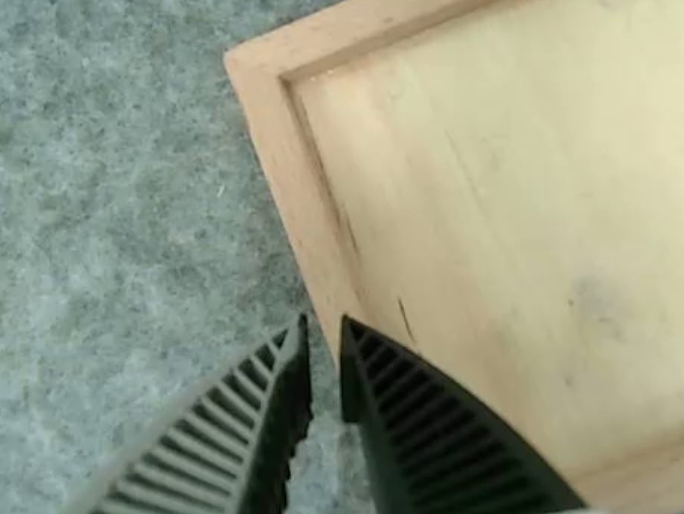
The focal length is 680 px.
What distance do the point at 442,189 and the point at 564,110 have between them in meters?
0.031

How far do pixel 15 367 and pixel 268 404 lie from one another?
0.288 ft

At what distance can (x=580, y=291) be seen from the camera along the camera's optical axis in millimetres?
141

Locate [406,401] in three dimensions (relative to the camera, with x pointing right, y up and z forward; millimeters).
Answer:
(10, -22, 104)

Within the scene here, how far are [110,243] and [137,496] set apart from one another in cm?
8.7

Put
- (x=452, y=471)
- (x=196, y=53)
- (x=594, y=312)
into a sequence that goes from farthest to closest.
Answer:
(x=196, y=53) → (x=594, y=312) → (x=452, y=471)

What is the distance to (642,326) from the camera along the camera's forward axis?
0.139 m

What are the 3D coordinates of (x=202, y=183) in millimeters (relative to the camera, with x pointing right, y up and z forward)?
(-32, 17, 159)

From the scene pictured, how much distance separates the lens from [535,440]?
0.462 ft

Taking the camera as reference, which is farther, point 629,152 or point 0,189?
point 0,189

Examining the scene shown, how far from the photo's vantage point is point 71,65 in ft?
0.546

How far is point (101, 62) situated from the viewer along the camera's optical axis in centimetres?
16.5

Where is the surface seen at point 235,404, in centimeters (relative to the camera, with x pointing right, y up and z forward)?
(-1.6, -2.2, 10.3)

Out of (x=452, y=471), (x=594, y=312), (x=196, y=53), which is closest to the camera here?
(x=452, y=471)

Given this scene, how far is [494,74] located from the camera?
0.482 feet

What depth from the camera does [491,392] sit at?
0.143m

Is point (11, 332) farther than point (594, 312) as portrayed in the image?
Yes

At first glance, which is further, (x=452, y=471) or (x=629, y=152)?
(x=629, y=152)

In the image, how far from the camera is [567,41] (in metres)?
0.145

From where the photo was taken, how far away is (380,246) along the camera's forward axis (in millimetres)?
148

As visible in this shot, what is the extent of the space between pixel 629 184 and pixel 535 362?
4.3 cm

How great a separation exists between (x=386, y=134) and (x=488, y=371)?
5.6 cm

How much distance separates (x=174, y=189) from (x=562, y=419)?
0.100 metres
